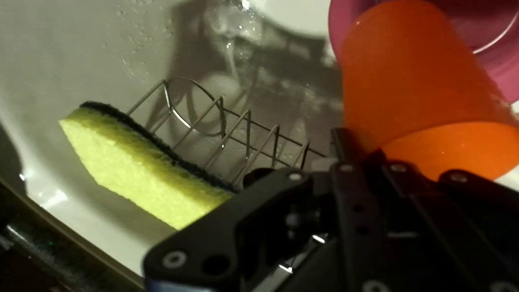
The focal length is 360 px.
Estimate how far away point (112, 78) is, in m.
0.268
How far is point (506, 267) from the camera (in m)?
0.074
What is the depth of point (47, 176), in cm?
25.2
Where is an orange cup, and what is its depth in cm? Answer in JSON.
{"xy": [428, 113], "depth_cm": 13.4}
